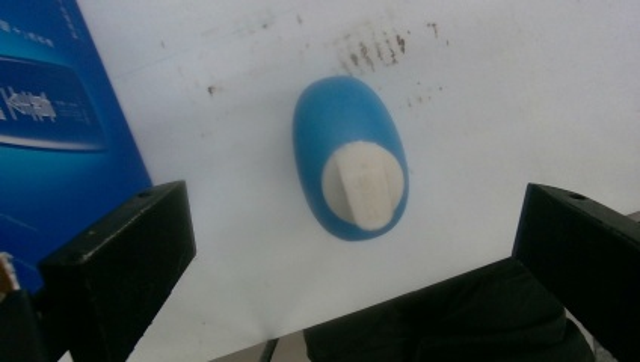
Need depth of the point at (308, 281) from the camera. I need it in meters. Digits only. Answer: 0.335
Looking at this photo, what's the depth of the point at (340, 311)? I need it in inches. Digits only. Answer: 13.4
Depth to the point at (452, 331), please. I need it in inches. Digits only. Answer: 18.2
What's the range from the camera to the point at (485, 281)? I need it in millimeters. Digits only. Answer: 441
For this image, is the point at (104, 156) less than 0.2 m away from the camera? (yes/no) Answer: no
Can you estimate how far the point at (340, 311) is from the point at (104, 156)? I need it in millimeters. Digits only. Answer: 260
